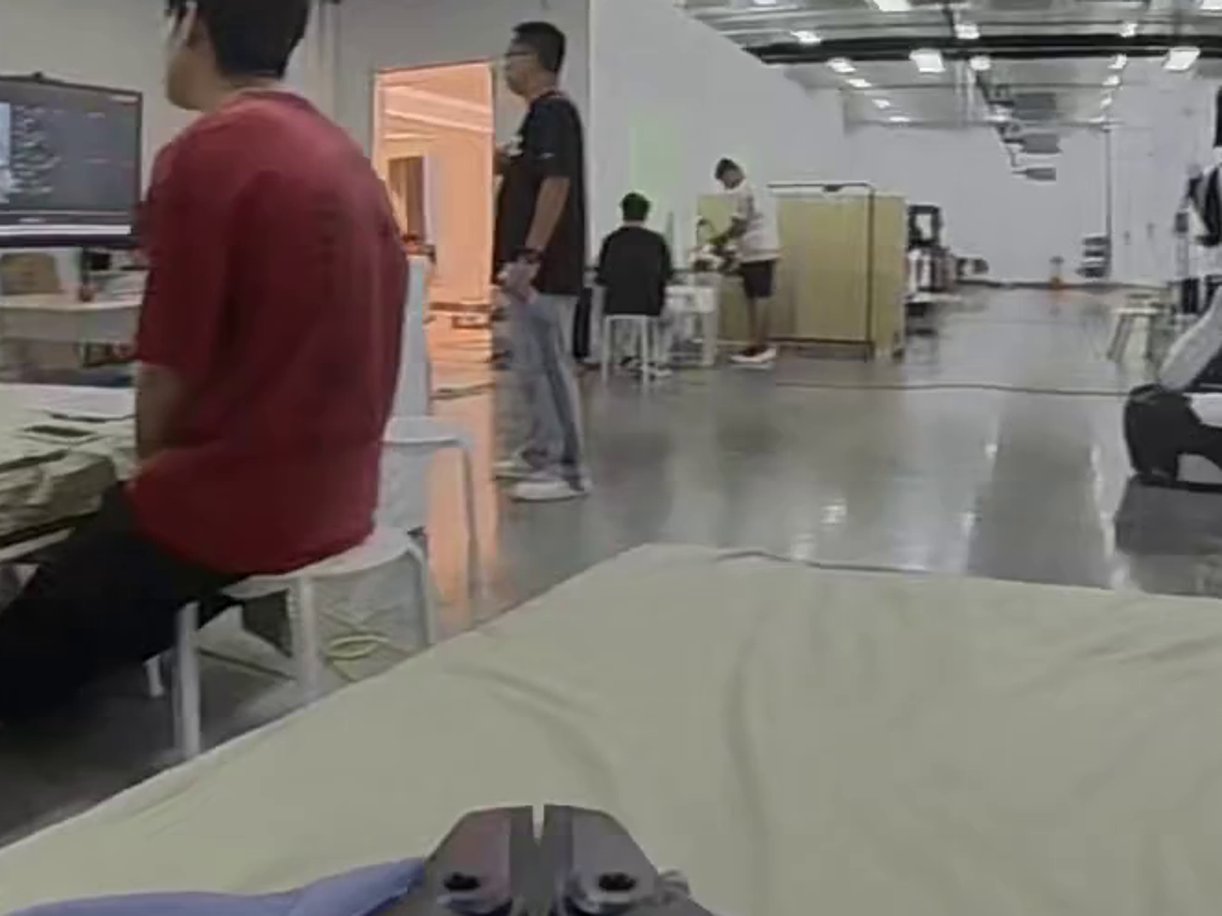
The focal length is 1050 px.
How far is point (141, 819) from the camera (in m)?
0.646
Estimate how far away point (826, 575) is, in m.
1.239
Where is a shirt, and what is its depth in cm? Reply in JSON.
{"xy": [275, 260], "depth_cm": 123.6}
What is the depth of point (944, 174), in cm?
775.2
